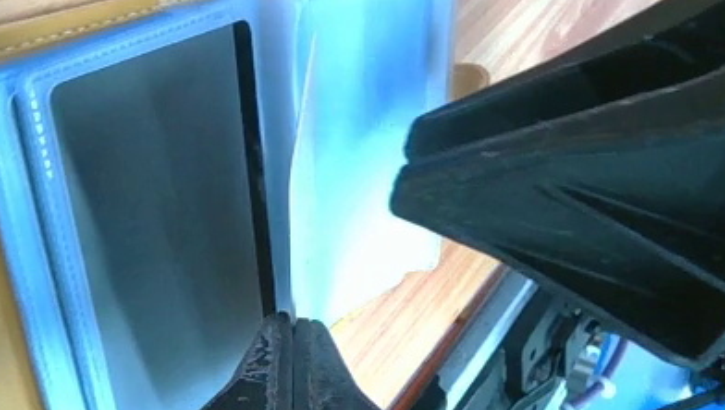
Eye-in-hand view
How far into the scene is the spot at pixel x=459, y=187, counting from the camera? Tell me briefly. 18 cm.
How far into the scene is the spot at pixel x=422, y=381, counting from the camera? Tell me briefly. 32 cm.
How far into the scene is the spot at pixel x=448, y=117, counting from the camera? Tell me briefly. 20 cm.
